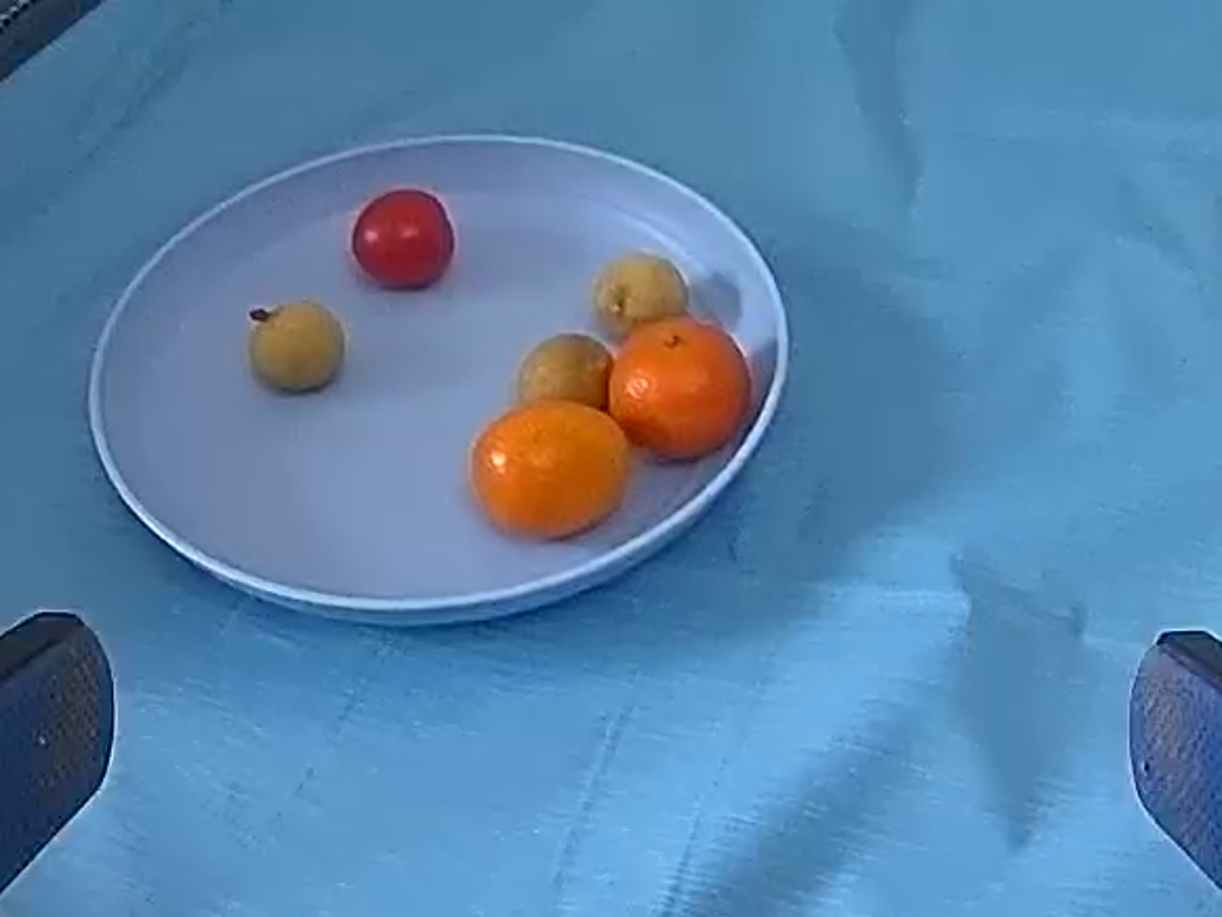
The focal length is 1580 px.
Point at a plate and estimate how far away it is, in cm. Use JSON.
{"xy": [318, 503], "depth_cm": 41.8}
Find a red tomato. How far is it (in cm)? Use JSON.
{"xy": [400, 236], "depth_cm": 47.9}
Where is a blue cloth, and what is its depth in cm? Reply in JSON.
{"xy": [1147, 341], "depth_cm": 44.7}
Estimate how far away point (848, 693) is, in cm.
35.7
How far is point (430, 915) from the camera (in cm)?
32.4
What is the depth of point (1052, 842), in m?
0.326
